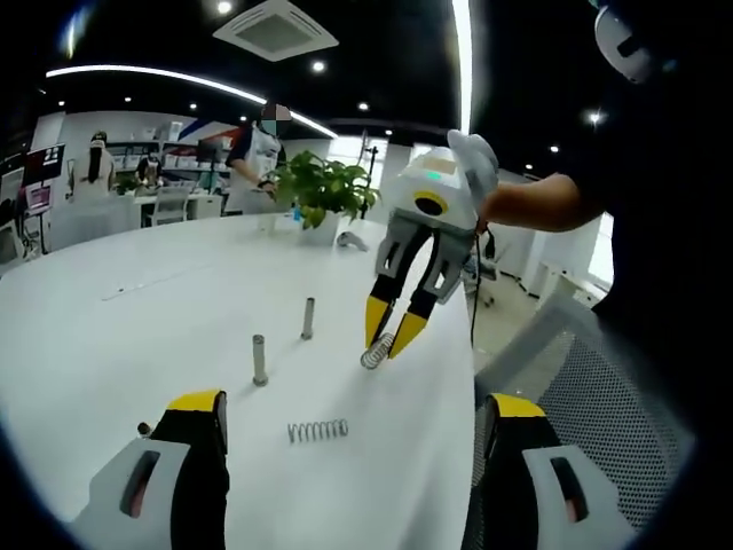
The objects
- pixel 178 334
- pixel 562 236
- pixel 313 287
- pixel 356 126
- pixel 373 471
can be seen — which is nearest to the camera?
pixel 373 471

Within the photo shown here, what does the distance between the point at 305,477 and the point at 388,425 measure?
0.10 meters

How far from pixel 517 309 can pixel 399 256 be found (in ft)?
12.14

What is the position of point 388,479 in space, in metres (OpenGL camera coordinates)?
(0.021, -0.156, -0.146)

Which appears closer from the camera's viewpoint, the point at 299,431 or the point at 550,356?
the point at 299,431

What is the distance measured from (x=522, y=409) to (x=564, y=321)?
8.63 inches

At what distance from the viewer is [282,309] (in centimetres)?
37.4

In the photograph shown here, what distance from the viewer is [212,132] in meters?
3.77

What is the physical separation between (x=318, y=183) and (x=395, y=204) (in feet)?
2.06

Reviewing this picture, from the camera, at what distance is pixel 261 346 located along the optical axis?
0.677ft

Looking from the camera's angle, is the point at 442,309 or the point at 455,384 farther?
the point at 442,309

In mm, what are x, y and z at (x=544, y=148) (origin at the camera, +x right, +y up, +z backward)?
(3174, 2366, -2806)

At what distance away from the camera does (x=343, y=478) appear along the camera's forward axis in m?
0.14

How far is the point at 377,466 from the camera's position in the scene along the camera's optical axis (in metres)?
0.16

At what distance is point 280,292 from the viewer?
0.43 meters

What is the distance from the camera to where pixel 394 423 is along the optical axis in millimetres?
207

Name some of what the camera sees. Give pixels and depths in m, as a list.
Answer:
- potted plant (323, 189): 0.757 m

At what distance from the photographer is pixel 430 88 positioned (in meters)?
2.65
